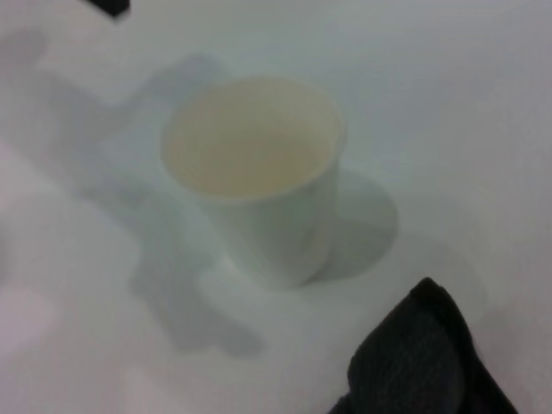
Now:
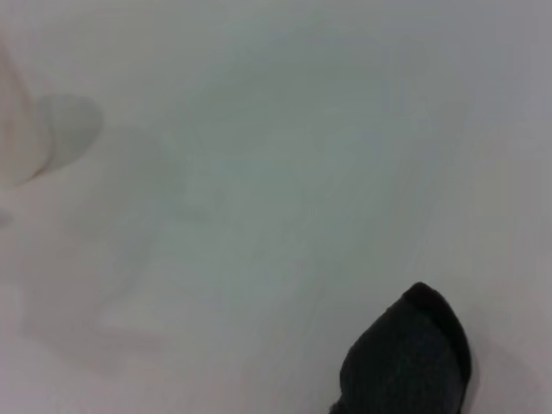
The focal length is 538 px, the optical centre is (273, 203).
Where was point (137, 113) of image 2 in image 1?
[433, 215]
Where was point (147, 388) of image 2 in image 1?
out of view
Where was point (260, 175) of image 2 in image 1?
out of view
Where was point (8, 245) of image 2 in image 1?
[266, 372]
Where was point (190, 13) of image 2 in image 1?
[500, 81]
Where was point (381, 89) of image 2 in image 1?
out of view
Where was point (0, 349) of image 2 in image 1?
out of view
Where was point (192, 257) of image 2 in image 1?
out of view
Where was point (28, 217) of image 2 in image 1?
[291, 335]
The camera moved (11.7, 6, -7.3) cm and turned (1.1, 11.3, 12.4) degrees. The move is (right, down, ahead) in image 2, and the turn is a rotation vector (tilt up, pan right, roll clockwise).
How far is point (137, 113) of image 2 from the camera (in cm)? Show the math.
In image 1: (433, 215)
Lens distortion: small
Without the rotation = (433, 215) rotated by (-1.1, -11.3, -12.4) degrees = (323, 202)
Parallax in x = 323 − 137 = 186 px
Pixels from centre = 323 − 273 = 50 px
Depth = (focal length × move right − pixels from centre × move ahead) ÷ parallax = (538 × 11.7 − 50 × (-7.3)) ÷ 186 = (6294.6 − (-365)) ÷ 186 = 6659.6 ÷ 186 = 35.8 cm
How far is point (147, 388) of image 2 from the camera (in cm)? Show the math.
In image 1: out of view, so can't triangulate
Depth ≈ 24.9 cm
